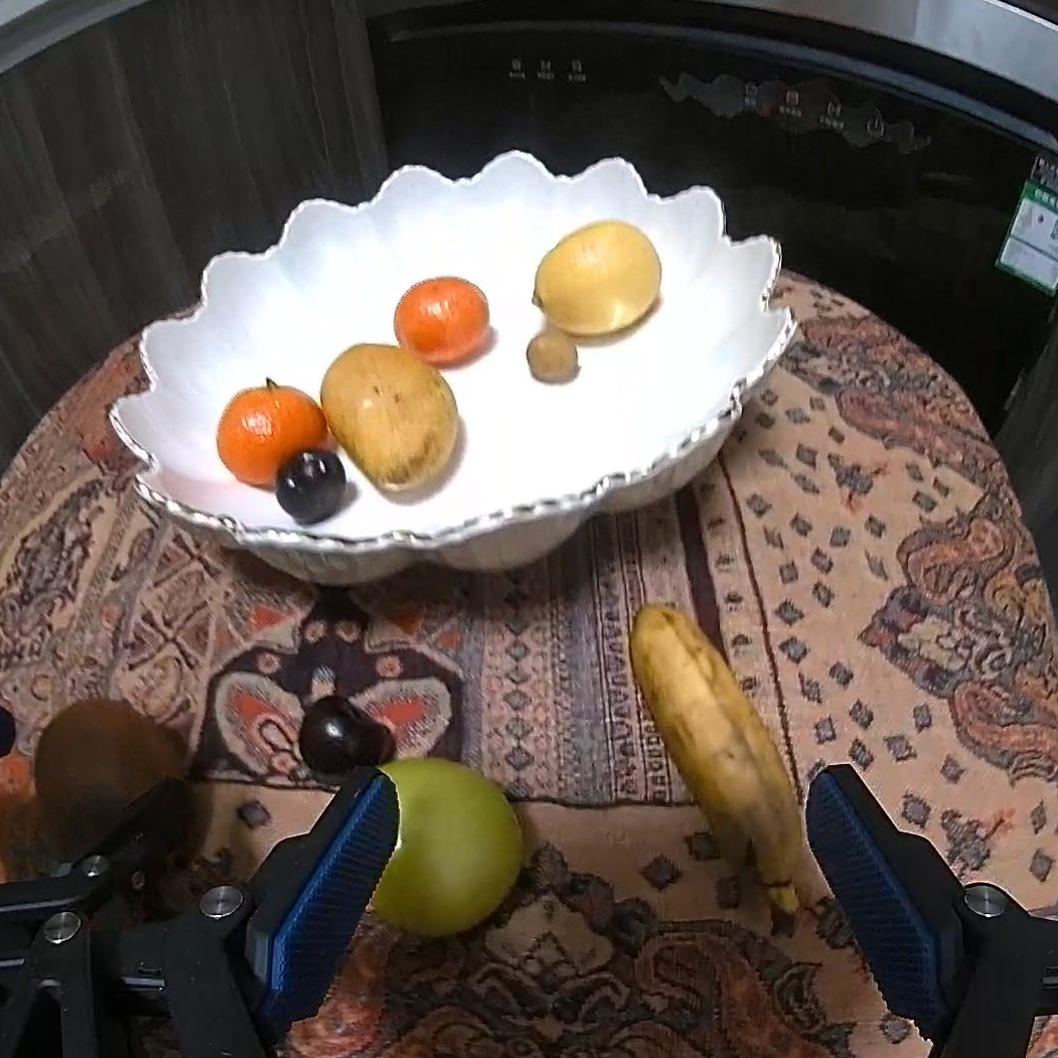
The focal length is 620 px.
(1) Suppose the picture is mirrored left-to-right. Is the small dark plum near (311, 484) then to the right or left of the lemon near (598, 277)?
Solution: right
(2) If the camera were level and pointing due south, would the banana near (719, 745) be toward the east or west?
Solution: west
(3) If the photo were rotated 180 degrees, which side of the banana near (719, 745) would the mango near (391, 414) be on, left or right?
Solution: right
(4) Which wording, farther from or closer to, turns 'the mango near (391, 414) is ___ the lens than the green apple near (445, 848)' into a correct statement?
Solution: farther from
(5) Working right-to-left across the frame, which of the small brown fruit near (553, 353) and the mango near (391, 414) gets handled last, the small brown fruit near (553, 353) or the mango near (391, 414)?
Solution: the mango
